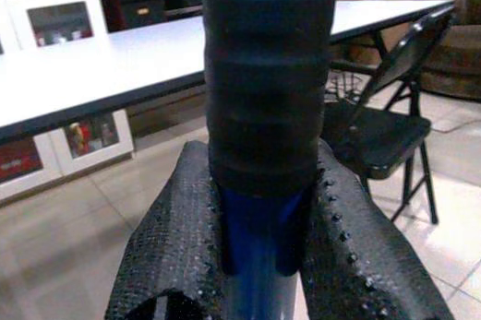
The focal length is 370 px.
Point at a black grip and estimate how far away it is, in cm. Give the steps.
Position in the image: (258, 68)
Edges: (205, 51), (327, 51)
Size in the image = 327 - 205 = 122 px
True size ~ 2.2 cm
Depth = focal length * true size / size in the image = 370 * 2.2 / 122 = 6.7 cm
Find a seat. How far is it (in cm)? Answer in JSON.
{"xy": [378, 145], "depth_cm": 93.5}
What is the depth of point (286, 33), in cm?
6.1
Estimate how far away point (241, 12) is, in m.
0.06
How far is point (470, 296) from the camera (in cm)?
91.1
